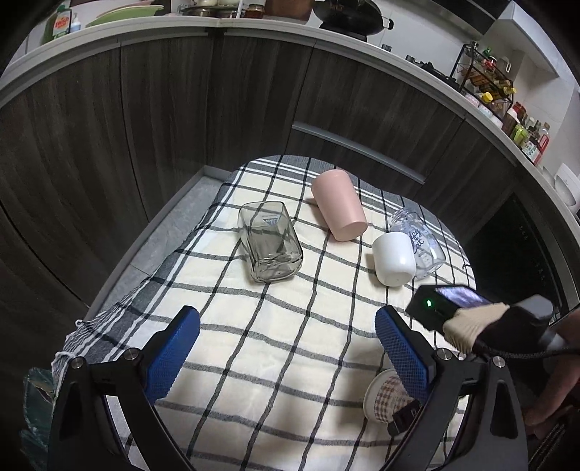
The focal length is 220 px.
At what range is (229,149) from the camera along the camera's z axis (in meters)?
0.93

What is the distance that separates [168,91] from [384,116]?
0.75m

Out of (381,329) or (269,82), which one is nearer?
(381,329)

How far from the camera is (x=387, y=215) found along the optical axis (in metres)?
0.44

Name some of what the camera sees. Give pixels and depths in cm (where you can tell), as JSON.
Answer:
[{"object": "white cup", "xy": [393, 259], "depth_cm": 29.6}, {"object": "pink cup", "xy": [339, 204], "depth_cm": 33.8}, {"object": "square glass jar", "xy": [270, 240]}, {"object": "checked cloth", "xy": [275, 344], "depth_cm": 24.1}, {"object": "clear printed glass", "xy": [422, 240]}]

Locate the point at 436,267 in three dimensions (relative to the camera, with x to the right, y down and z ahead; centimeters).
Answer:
(26.3, 3.8, 32.8)

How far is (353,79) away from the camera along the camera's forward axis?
0.58 meters

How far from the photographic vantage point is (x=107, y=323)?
0.18m

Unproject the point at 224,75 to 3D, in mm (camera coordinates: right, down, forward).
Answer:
(-250, -668, 662)

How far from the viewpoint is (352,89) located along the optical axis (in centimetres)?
61.2

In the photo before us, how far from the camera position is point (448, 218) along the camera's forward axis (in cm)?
85.8

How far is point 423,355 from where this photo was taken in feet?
0.21

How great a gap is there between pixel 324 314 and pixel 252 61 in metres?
0.85

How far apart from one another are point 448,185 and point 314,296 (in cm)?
86.0

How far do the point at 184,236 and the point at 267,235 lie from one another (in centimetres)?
72.2

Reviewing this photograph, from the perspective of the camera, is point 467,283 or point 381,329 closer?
point 381,329

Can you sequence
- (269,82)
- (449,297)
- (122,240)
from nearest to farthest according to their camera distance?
(449,297)
(122,240)
(269,82)

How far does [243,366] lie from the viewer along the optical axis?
0.22 m
